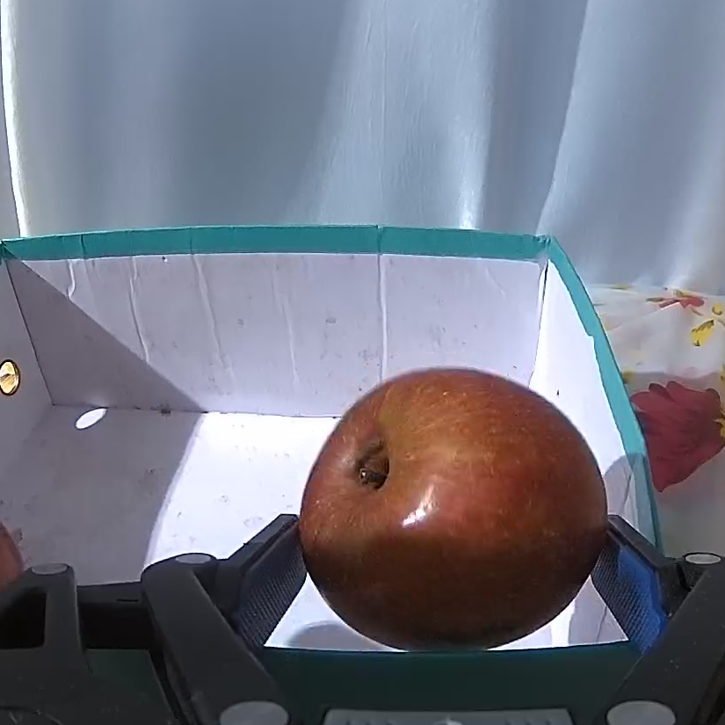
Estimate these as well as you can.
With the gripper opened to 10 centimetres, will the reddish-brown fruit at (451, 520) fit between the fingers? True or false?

True.

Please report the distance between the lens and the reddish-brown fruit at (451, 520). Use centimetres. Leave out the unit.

10.3

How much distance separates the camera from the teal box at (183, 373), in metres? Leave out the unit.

0.324

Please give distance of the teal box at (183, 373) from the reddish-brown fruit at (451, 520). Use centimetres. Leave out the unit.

26.1

